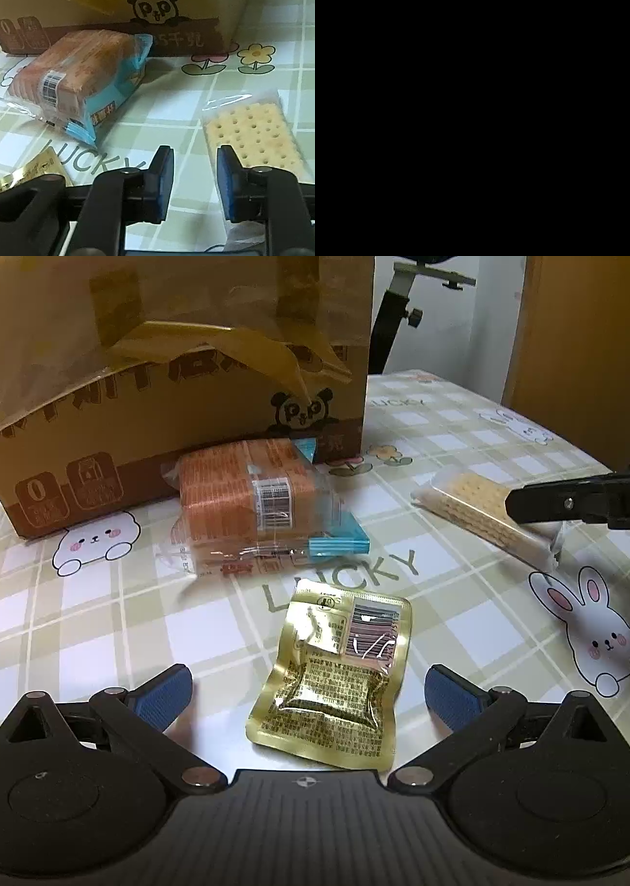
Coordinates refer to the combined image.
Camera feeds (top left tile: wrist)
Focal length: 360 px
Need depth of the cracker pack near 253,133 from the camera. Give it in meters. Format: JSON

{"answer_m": 0.199}

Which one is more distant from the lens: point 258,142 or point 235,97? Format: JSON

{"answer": "point 235,97"}

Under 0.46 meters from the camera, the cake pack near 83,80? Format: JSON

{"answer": true}

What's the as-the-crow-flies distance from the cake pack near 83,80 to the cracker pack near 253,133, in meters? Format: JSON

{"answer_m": 0.124}

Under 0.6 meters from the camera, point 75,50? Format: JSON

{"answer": true}

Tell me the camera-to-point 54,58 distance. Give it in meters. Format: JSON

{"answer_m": 0.282}

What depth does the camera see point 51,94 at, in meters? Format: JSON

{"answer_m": 0.257}

